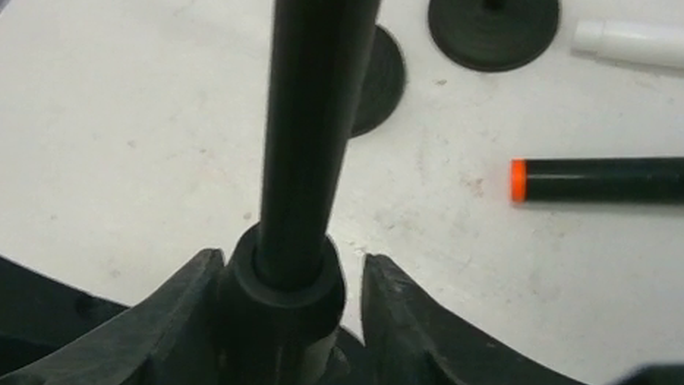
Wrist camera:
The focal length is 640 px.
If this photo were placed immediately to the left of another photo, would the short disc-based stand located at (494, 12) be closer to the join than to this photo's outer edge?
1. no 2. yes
2

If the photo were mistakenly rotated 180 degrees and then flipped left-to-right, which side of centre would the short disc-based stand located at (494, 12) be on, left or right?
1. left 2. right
2

